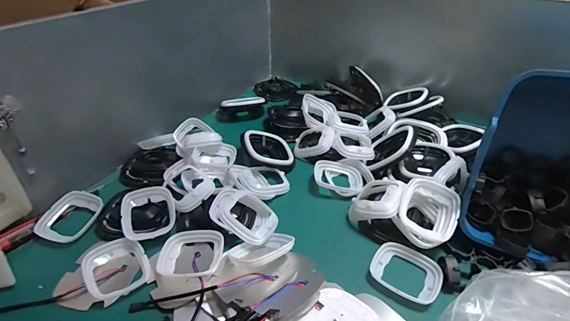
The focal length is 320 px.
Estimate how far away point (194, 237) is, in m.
0.527
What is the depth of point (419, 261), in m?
0.514
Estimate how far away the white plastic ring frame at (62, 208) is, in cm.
60.8
